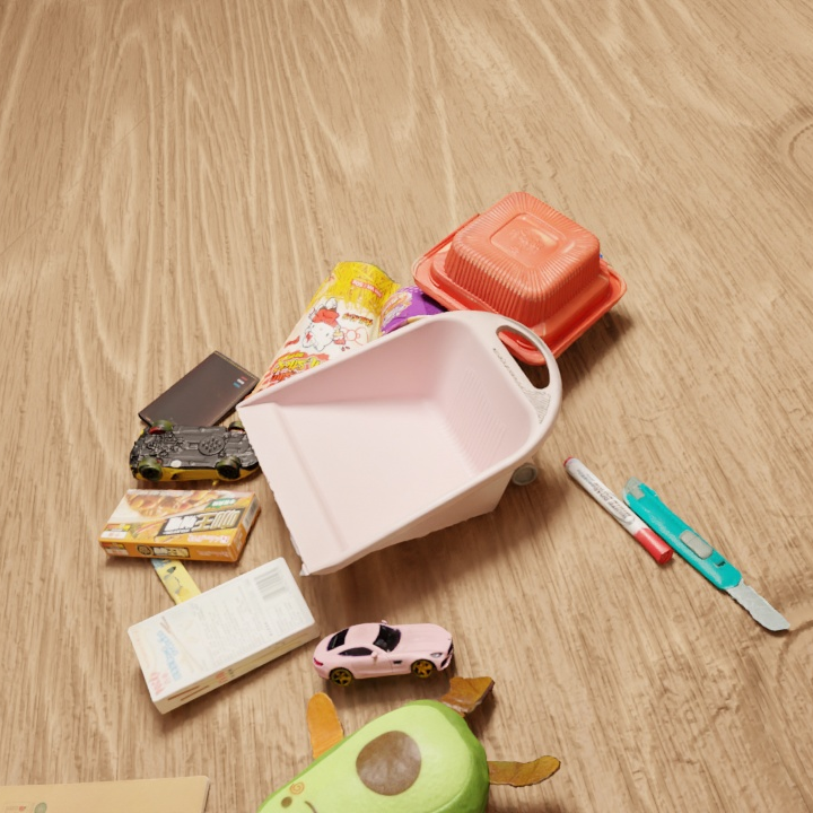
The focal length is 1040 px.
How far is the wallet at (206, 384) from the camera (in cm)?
120.3
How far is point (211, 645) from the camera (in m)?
0.93
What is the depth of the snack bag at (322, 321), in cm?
118.2
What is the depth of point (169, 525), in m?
1.05
